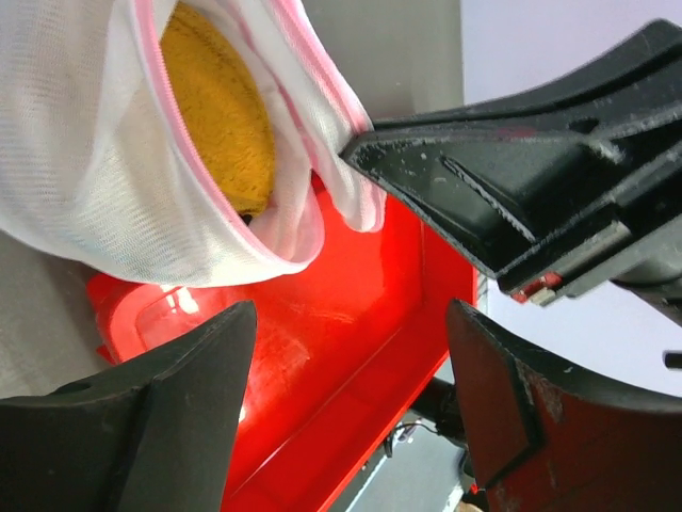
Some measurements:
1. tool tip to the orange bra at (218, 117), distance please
about 0.114 metres
